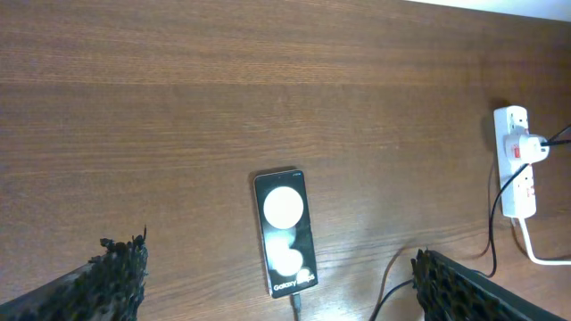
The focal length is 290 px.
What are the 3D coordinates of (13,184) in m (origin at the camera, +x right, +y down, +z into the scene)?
(-0.285, 0.024, 0.300)

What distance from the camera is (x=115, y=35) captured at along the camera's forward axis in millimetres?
338

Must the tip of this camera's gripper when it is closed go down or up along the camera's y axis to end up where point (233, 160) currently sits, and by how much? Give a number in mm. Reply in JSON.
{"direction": "up", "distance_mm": 34}

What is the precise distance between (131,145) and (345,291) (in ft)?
1.153

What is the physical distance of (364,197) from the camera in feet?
1.453

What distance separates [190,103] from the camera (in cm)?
36.4

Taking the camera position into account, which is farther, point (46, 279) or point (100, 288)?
point (46, 279)

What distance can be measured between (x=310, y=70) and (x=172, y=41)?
188 mm

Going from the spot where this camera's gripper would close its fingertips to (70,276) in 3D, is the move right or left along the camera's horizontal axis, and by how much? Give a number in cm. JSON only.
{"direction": "left", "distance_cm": 5.2}

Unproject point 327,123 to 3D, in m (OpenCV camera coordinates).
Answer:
(0.062, -0.055, 0.428)

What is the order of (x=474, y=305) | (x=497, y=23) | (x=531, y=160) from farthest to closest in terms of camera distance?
(x=497, y=23)
(x=531, y=160)
(x=474, y=305)

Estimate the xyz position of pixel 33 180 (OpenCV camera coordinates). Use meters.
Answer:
(-0.269, 0.021, 0.306)

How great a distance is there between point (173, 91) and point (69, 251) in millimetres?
214

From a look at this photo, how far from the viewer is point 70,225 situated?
315mm

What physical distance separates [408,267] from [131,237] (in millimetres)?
406

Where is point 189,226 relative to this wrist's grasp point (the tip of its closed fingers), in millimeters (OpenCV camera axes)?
(-118, 47, 261)

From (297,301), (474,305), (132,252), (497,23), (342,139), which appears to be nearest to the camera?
(474,305)

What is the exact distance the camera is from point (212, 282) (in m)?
0.362

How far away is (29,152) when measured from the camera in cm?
30.6

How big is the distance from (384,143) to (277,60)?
8.27 inches

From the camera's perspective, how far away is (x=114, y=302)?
8.5cm

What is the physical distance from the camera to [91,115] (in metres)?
0.327

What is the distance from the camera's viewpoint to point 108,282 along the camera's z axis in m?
0.080

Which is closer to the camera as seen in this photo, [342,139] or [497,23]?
[342,139]

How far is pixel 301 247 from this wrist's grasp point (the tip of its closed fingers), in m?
0.315

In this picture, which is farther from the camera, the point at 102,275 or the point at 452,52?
the point at 452,52

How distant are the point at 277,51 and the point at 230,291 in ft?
1.078
